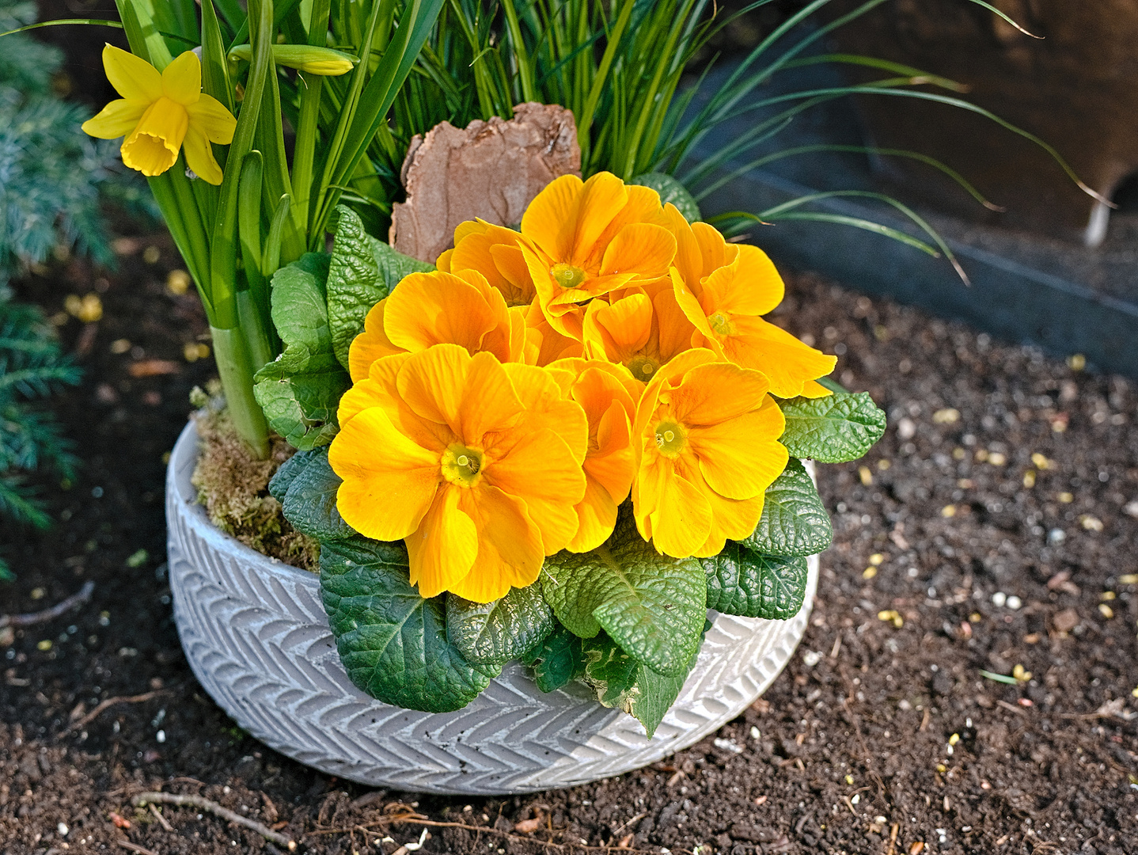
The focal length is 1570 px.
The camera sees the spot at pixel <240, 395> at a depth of 54.8 cm.
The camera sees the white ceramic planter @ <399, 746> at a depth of 53.5 cm.
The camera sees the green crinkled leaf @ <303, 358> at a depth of 50.9 cm.
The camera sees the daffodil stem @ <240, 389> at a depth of 54.7 cm.
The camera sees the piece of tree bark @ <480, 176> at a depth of 55.2 cm.
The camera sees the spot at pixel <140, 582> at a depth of 67.9 cm.
